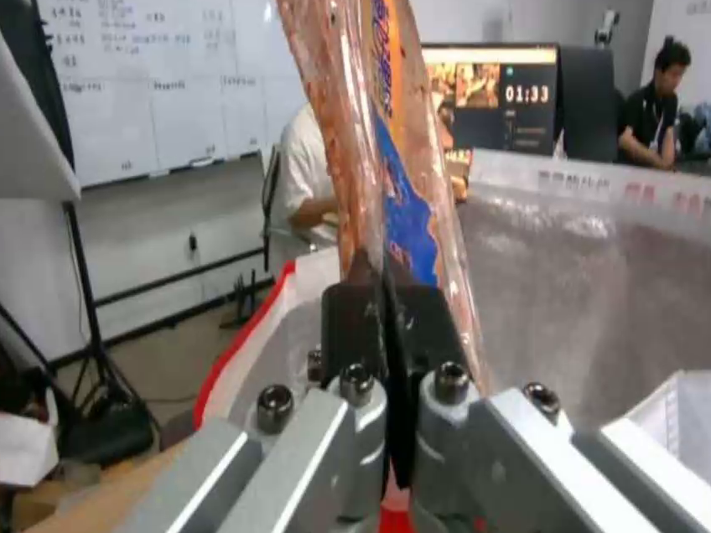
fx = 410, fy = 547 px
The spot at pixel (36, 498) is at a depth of 134cm.
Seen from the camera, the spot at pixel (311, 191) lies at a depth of 185cm.
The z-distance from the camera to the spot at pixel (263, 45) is 282cm.
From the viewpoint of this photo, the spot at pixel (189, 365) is 245cm away.
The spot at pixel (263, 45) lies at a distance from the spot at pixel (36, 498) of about 234cm.
